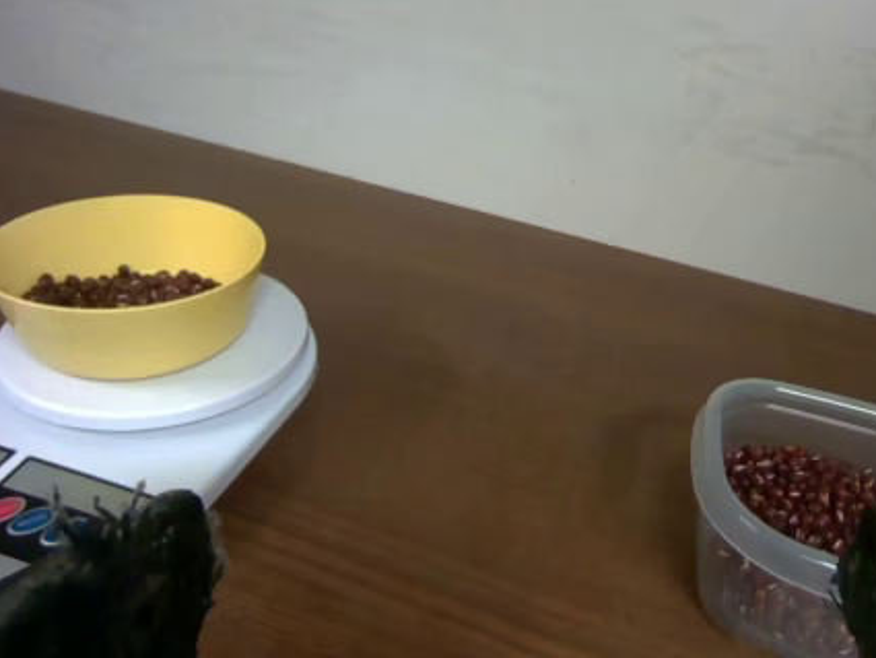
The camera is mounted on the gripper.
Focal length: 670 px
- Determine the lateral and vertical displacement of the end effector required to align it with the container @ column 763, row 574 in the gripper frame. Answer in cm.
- Right by 8.4 cm, then down by 12.9 cm
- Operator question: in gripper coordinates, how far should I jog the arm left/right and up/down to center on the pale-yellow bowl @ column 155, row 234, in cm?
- Left by 21.2 cm, then down by 5.6 cm
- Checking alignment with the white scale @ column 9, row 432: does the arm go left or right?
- Left
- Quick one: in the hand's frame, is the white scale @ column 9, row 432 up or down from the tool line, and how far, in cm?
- Down by 10.5 cm
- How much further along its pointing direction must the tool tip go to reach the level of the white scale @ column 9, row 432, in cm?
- 16.0 cm
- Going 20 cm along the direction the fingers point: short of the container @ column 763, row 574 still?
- No
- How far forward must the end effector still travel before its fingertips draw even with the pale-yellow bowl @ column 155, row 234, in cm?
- 27.3 cm
